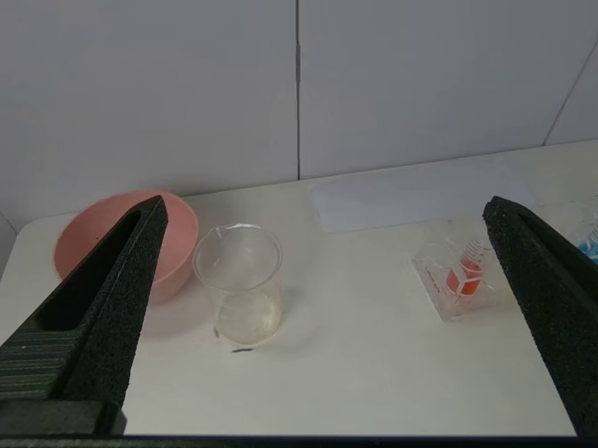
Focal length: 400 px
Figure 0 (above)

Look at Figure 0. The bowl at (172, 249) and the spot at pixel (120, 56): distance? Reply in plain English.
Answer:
Around 0.220m.
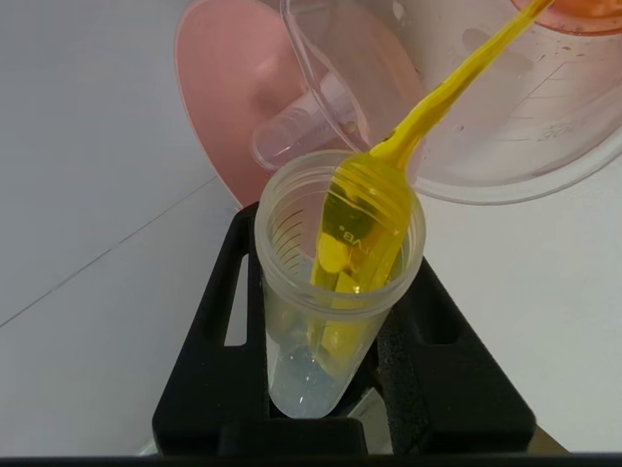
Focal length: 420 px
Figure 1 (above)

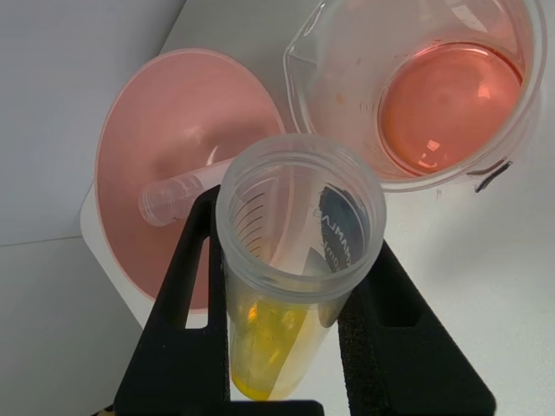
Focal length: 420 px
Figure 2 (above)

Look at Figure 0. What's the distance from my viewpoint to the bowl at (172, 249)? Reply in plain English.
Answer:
0.483m, roughly.
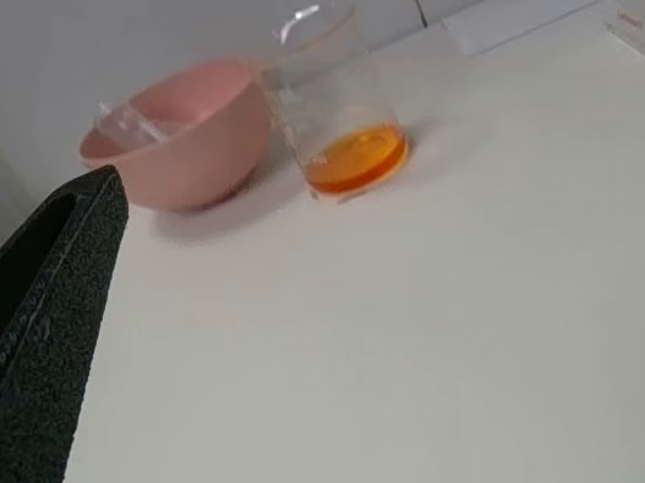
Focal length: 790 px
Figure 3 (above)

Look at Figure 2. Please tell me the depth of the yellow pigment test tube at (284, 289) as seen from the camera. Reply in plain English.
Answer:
It's roughly 0.085m from the lens.
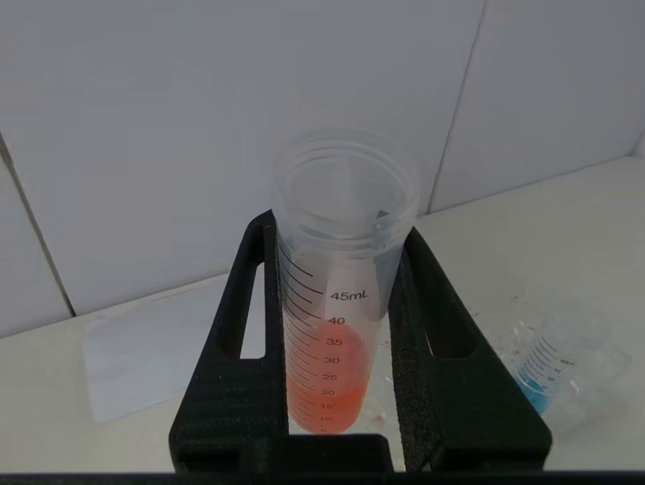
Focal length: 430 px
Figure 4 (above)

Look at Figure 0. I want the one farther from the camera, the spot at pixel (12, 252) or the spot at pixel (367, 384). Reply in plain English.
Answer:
The more distant is the spot at pixel (12, 252).
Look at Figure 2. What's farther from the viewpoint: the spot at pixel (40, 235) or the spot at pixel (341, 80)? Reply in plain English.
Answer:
The spot at pixel (40, 235) is further.
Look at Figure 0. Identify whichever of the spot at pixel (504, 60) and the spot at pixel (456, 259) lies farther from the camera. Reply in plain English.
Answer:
Farther: the spot at pixel (504, 60)
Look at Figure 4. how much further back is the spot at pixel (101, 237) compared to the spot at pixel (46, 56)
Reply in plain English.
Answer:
About 0.092m.
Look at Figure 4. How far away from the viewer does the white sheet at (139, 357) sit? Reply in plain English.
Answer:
The depth is 0.344m.
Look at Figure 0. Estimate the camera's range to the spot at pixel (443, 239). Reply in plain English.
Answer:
Its depth is about 0.417m.
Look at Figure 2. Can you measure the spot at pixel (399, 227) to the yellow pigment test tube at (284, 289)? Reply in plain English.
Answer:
About 0.183m, straight-line.
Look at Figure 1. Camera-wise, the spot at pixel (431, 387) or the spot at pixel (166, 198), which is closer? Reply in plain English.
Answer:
Pretty sure it's the spot at pixel (431, 387).
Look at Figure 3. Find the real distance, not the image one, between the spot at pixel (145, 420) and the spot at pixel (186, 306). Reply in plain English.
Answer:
I get 0.091m.
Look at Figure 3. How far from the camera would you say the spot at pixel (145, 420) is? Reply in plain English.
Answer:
Depth: 0.423m.
